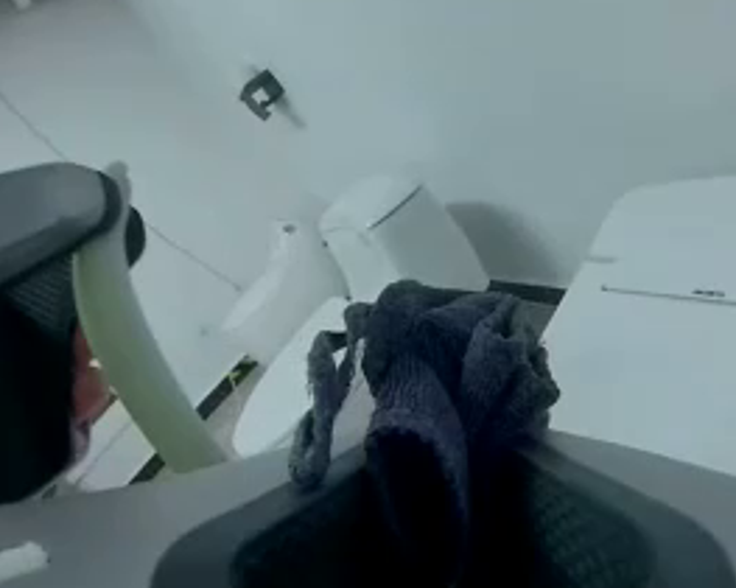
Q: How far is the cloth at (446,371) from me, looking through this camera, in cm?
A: Estimated at 9.7 centimetres.
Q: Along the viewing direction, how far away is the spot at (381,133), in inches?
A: Around 44.7 inches.
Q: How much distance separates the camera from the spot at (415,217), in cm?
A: 87.6 centimetres, roughly.
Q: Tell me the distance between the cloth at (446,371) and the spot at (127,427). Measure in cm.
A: About 290.4 centimetres, straight-line.
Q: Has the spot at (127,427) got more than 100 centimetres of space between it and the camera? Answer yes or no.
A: Yes
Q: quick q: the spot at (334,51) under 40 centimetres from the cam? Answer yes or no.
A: No
